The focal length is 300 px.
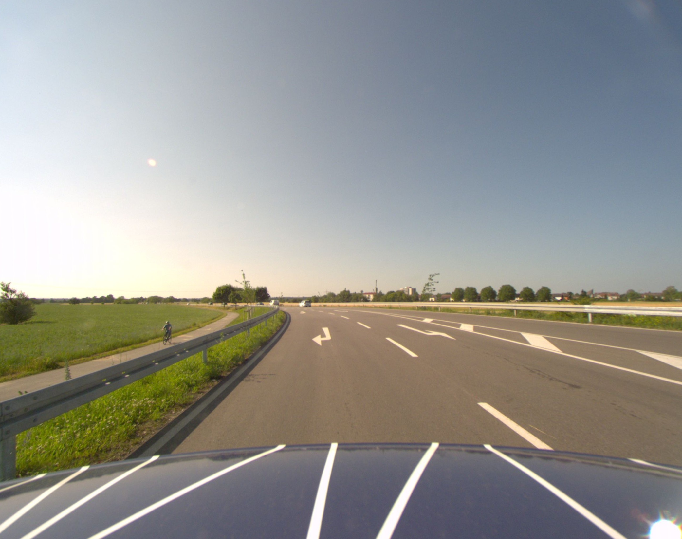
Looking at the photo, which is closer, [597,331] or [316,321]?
[597,331]

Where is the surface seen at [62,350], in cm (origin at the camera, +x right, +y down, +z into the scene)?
(-1553, 451, 1594)

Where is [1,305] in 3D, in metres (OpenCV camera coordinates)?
(-52.99, 5.55, 45.11)

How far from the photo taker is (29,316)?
45.9m

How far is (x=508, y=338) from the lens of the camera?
31.8 ft

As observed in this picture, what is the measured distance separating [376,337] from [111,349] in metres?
18.5

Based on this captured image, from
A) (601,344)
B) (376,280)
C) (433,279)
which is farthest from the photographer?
(376,280)

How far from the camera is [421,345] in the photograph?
29.4 feet

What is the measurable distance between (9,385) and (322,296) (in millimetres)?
68222

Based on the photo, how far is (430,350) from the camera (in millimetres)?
8070

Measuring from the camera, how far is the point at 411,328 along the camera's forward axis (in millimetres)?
13161

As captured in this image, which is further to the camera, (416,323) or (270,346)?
(416,323)

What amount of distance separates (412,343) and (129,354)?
1756 cm

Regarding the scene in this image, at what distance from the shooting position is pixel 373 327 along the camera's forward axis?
14.0 meters

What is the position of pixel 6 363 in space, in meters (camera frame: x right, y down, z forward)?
(-14.31, 4.02, 12.13)

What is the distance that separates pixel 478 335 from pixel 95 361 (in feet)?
61.4

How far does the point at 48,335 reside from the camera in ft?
80.7

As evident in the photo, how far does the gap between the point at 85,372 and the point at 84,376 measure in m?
1.06

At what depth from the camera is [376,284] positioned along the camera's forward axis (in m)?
50.4

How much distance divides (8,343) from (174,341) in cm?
1024

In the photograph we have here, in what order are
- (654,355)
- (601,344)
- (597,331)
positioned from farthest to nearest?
1. (597,331)
2. (601,344)
3. (654,355)

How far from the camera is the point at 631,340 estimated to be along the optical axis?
8.94m

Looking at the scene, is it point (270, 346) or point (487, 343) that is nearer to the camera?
point (487, 343)
